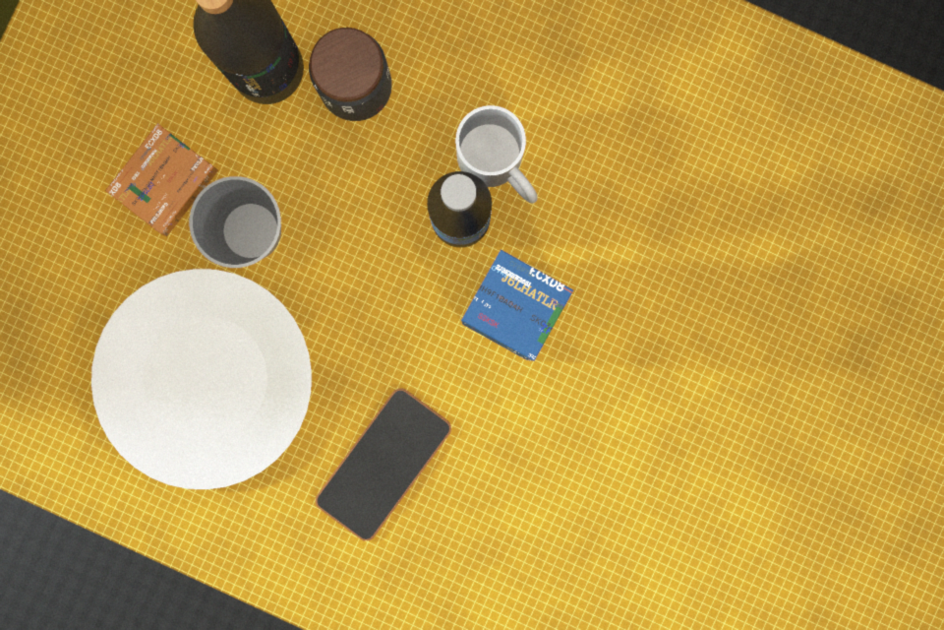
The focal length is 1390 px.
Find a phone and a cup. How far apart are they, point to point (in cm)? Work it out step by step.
Phone: pixel (383, 464), depth ≈ 139.9 cm
Cup: pixel (235, 221), depth ≈ 141.0 cm
Difference across the image ≈ 28.8 cm
Depth difference = 141.0 - 139.9 = 1.1 cm
Distance = √(difference across the image² + depth difference²) = √(28.8² + 1.1²) = 28.8 cm
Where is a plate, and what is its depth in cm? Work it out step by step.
Location: (201, 379)
Opposite edges: (91, 378), (311, 378)
Apparent size = 311 - 91 = 220 px
True size ≈ 22.0 cm
Depth = focal length · true size / apparent size = 1390 · 22.0 / 220 = 139.0 cm
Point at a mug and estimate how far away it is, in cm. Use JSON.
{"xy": [494, 149], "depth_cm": 141.2}
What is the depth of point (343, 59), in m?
1.307
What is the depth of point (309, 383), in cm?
138.8
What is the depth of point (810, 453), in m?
1.408
